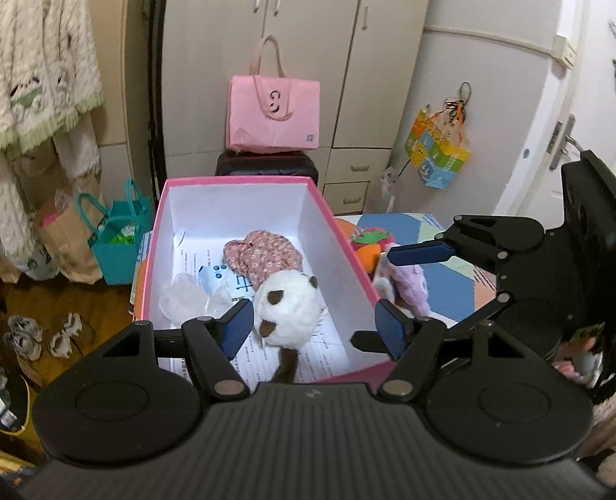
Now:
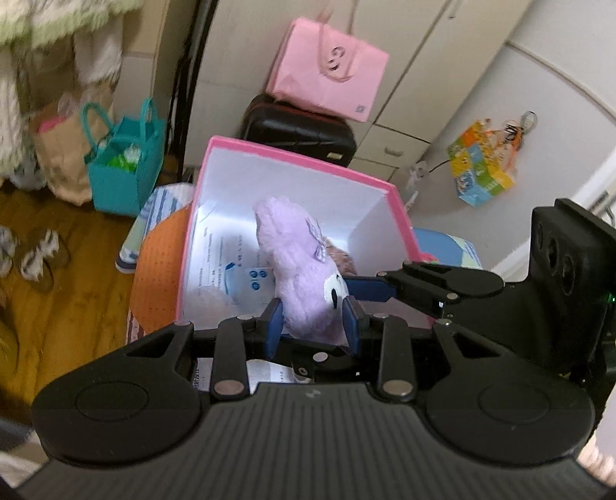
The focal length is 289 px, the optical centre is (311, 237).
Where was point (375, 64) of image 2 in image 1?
[310, 95]
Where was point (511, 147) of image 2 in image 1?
[457, 122]
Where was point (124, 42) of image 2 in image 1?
[97, 137]
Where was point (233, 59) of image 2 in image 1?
[192, 128]
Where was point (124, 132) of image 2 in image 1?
[117, 213]
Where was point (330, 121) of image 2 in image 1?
[288, 157]
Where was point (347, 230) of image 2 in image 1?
[295, 225]
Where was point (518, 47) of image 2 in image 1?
[436, 29]
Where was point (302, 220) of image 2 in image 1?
moved
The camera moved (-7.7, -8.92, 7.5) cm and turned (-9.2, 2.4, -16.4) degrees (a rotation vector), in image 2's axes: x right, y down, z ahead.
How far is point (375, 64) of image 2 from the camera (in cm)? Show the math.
In image 1: (310, 95)
Lens distortion: too large to triangulate
Depth by eye ~ 76.9 cm
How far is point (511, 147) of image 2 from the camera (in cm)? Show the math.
In image 1: (457, 122)
Lens distortion: too large to triangulate
Depth by eye ~ 79.4 cm
